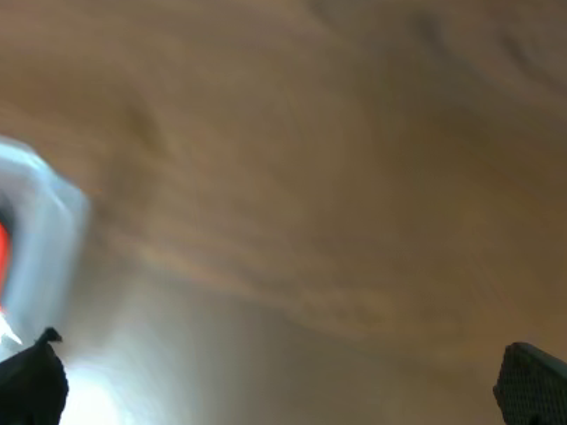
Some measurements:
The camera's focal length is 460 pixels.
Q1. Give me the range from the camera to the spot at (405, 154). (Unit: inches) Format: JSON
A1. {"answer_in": 14.9}

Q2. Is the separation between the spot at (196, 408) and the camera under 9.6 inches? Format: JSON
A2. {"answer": false}

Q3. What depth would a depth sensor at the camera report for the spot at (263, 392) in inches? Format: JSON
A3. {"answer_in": 13.9}

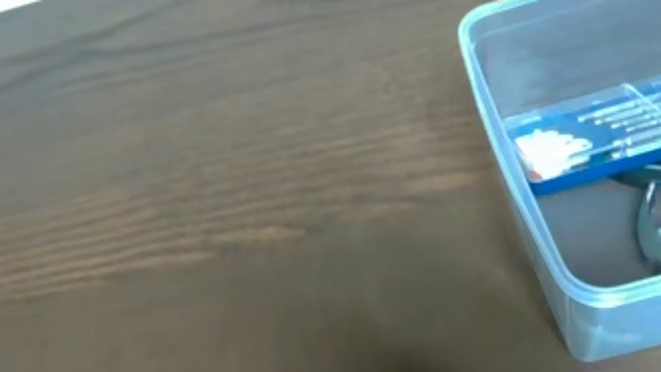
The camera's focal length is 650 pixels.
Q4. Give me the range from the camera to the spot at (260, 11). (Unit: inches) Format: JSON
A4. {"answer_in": 22.4}

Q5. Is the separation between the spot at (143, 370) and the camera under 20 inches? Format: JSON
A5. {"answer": true}

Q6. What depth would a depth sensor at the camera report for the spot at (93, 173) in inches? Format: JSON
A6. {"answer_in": 19.8}

